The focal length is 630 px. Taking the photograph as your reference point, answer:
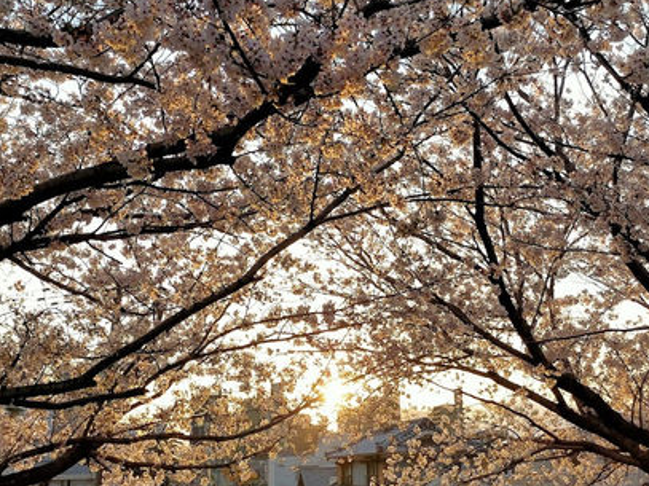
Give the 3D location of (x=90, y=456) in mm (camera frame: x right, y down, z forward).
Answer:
(-1857, 1697, 5165)

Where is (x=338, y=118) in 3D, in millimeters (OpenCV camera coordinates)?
(100, -836, 4229)

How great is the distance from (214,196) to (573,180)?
305 cm

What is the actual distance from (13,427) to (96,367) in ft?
14.6

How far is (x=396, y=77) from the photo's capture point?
3.19 m

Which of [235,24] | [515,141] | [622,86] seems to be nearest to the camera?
[235,24]

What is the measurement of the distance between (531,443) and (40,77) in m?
6.33

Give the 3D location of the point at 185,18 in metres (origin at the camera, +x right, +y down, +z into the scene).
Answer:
(-0.54, -0.88, 2.48)

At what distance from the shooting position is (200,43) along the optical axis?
245 cm

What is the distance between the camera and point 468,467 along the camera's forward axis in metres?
8.24

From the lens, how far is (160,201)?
5819 mm

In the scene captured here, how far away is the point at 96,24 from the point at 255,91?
851 mm

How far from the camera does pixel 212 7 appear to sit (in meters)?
2.24

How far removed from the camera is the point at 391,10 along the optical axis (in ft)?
9.49

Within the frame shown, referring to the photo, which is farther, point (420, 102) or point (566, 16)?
point (420, 102)

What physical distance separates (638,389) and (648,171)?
2148mm

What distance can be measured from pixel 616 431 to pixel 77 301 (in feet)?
17.7

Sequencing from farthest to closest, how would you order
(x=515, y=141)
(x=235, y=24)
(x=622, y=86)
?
(x=515, y=141), (x=622, y=86), (x=235, y=24)

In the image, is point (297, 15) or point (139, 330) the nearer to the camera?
point (297, 15)

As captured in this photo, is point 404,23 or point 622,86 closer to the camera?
point 404,23

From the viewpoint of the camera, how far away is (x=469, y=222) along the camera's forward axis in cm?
666

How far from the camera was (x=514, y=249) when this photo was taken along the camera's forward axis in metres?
6.37

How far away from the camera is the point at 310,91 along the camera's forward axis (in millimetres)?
2873
